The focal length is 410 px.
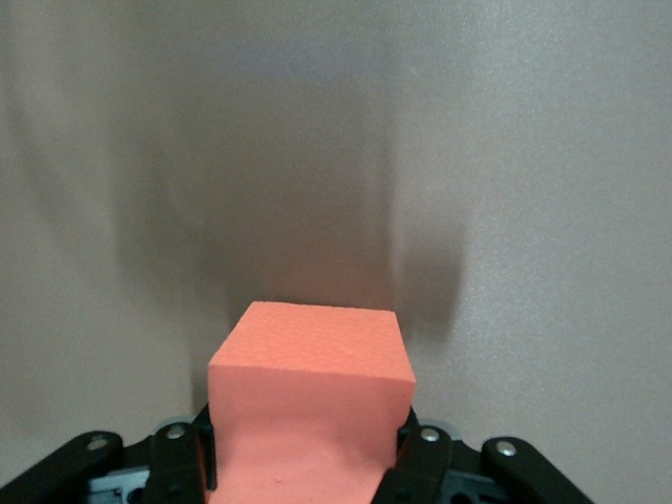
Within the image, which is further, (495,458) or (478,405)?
(478,405)

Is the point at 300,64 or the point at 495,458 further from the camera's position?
the point at 300,64

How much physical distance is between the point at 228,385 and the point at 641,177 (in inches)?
6.18

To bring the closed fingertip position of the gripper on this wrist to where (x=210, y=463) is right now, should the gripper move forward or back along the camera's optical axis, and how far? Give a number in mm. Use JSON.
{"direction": "back", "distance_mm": 43}

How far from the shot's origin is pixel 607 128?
0.470 feet

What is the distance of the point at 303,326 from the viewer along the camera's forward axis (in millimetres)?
145

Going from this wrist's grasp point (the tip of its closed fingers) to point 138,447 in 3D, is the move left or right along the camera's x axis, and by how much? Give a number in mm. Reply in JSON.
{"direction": "left", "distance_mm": 47}

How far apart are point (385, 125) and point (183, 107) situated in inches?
3.22

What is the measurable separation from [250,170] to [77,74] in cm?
8.3

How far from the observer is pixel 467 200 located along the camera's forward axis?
0.508 ft

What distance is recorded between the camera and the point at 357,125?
155mm

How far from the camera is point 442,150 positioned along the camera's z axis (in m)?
0.153

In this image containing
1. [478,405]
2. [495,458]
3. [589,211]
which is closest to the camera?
[495,458]

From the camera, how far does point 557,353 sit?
16.1 cm

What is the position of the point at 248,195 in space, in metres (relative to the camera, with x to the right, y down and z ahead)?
(-0.037, -0.025, 0.167)

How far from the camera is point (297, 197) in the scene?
16.4 cm

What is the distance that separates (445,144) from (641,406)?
5.11 inches

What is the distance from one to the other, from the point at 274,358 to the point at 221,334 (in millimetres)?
71

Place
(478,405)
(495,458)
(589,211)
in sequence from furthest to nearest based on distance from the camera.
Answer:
(478,405), (589,211), (495,458)

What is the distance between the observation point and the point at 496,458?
10.3 cm

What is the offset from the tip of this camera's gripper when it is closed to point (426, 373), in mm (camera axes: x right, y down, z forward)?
(47, -13, 6)

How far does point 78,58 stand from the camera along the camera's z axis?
0.165 metres

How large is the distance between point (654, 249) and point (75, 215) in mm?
236

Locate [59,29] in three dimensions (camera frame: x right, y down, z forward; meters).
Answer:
(-0.113, -0.092, 0.164)

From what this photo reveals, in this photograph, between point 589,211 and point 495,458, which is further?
point 589,211

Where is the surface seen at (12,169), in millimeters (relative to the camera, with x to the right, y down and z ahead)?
(-145, -39, 179)

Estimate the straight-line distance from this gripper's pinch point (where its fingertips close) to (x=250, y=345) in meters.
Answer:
0.055
